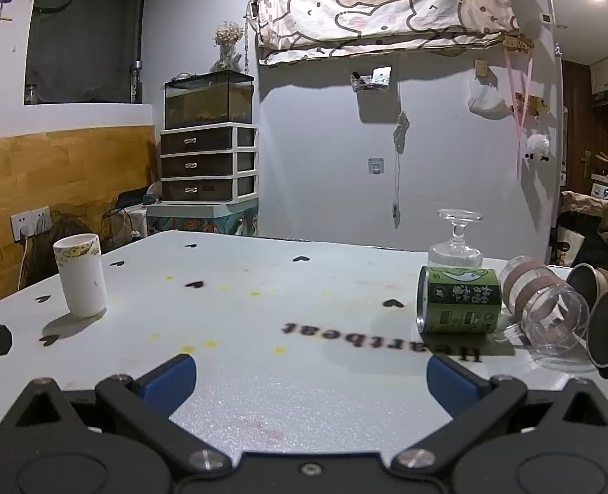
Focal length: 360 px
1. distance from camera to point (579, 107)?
approx. 230.1 cm
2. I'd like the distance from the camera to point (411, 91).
approx. 108.5 cm
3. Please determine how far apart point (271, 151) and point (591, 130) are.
approx. 292.9 cm
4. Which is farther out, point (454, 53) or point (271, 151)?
point (271, 151)
